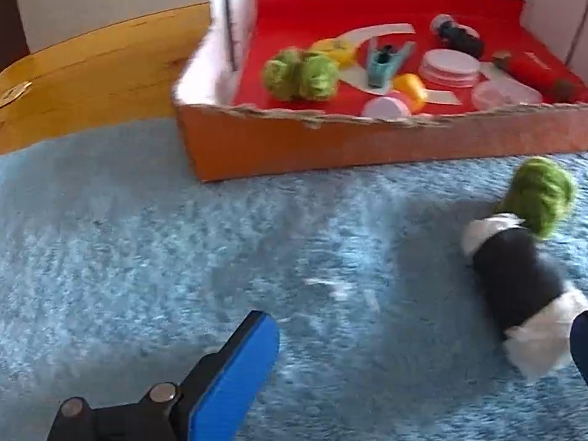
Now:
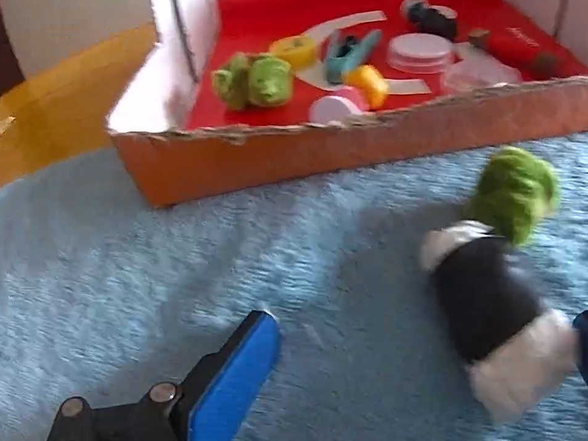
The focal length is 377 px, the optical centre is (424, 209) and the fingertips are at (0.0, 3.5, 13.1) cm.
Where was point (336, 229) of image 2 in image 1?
[387, 213]
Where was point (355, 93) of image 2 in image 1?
[402, 97]
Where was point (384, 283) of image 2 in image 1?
[429, 262]
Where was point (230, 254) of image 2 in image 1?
[286, 228]
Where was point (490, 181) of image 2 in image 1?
[522, 183]
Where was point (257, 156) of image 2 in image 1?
[315, 142]
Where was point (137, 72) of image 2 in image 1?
[197, 51]
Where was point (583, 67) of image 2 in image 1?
out of view
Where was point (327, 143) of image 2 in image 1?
[376, 139]
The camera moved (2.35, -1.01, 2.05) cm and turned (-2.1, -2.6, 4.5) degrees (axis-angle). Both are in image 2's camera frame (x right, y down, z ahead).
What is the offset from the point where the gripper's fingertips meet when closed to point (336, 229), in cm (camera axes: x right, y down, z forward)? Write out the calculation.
In image 1: (387, 213)
Lens distortion: small
With the camera's turn undone = (387, 213) rotated by (2.1, 2.6, -4.5) degrees = (404, 201)
Disparity in x = 404 − 336 = 68 px
Pixels from centre = 404 − 424 = -20 px
Depth = (focal length × move right − pixels from centre × move ahead) ÷ disparity = (377 × 2.35 − (-20) × 2.05) ÷ 68 = (885.95 − (-41)) ÷ 68 = 926.95 ÷ 68 = 13.6 cm
Right of the camera = (x − centre x) × depth ÷ focal length = (336 − 424) × 13.6 ÷ 377 = -3.2 cm
Down from the camera = (y − centre y) × depth ÷ focal length = (229 − 209) × 13.6 ÷ 377 = 0.7 cm
From the fingertips = (right, down, depth) − fingertips = (-3.2, 0.7, 13.6) − (0.0, 3.5, 13.1) = (-3.2, -2.8, 0.5) cm
Between the fingers? no
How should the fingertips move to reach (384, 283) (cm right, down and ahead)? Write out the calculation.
In image 1: (429, 262)
Lens distortion: small
With the camera's turn undone = (429, 262) rotated by (2.1, 2.6, -4.5) degrees = (450, 247)
Disparity in x = 450 − 384 = 66 px
Pixels from centre = 450 − 424 = 26 px
Depth = (focal length × move right − pixels from centre × move ahead) ÷ disparity = (377 × 2.35 − 26 × 2.05) ÷ 66 = (885.95 − 53.3) ÷ 66 = 832.65 ÷ 66 = 12.6 cm
Right of the camera = (x − centre x) × depth ÷ focal length = (384 − 424) × 12.6 ÷ 377 = -1.3 cm
Down from the camera = (y − centre y) × depth ÷ focal length = (283 − 209) × 12.6 ÷ 377 = 2.5 cm
From the fingertips = (right, down, depth) − fingertips = (-1.3, 2.5, 12.6) − (0.0, 3.5, 13.1) = (-1.3, -1.0, -0.5) cm
Between the fingers? maybe
